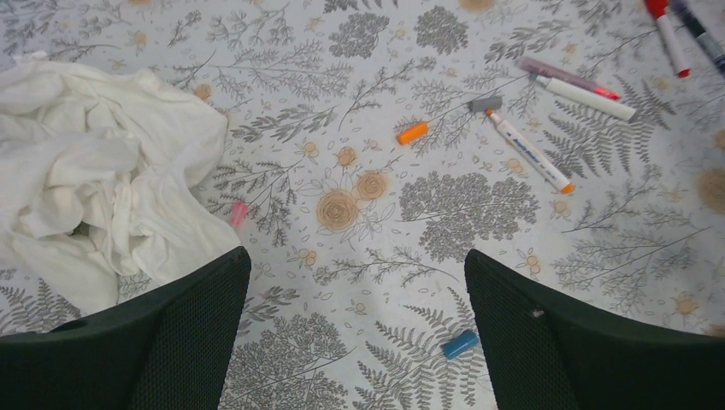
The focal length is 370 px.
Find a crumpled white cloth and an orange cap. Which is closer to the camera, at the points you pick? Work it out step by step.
Crumpled white cloth: at (103, 188), depth ≈ 29.2 cm
Orange cap: at (411, 132), depth ≈ 36.1 cm
Compare the depths: 29.2 < 36.1
Closer to the camera: crumpled white cloth
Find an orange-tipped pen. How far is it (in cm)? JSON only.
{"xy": [530, 154], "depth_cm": 35.4}
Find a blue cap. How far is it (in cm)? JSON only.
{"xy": [460, 343], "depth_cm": 31.3}
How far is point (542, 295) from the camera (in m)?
0.10
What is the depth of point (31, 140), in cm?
31.3
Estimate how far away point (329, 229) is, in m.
0.35
